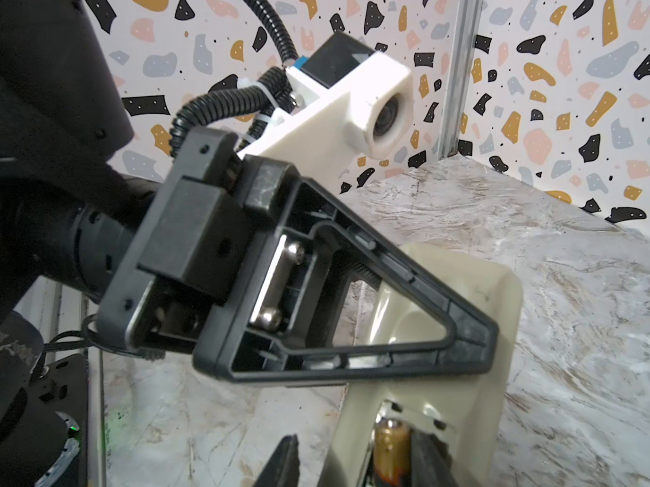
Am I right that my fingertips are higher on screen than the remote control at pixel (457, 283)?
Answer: No.
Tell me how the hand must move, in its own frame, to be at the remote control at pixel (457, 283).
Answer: Right 1.4 inches, up 1.4 inches and forward 1.3 inches.
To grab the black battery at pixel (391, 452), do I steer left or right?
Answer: Right.
